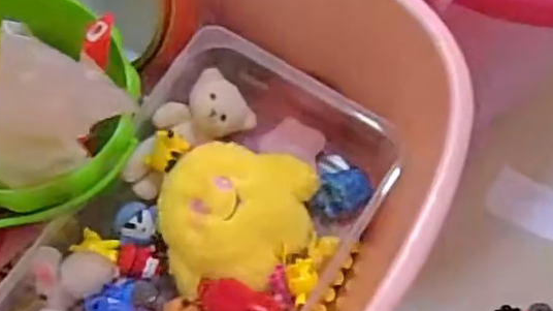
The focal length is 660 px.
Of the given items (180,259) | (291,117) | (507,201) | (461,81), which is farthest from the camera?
(507,201)

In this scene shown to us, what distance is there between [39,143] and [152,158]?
9.4cm

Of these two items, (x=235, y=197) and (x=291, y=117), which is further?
(x=291, y=117)

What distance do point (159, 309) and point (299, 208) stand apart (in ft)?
0.390

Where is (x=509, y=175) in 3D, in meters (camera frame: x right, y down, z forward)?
(0.231, 0.021, 0.693)

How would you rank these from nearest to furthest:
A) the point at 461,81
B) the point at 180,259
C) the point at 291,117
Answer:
the point at 461,81
the point at 180,259
the point at 291,117

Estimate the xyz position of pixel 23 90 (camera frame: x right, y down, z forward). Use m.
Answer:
(-0.137, -0.036, 0.345)

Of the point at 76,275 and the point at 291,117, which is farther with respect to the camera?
the point at 291,117

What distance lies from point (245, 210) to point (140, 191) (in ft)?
0.286

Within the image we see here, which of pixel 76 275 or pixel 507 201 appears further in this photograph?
pixel 507 201

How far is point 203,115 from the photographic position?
468mm

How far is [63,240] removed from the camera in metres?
0.467

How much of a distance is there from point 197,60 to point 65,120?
0.504ft

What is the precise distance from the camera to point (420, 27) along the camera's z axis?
1.332ft

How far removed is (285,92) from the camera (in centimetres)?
50.1

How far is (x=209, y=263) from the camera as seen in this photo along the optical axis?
432 millimetres

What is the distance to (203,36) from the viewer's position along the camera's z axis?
47.0cm

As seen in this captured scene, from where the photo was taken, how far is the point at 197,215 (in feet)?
1.410

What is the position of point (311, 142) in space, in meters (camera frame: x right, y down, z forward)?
(0.025, -0.010, 0.503)

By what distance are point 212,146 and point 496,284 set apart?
380 mm

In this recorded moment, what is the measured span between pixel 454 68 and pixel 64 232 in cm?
28.6

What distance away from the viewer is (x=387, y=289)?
1.144ft

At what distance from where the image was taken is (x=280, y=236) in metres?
0.445
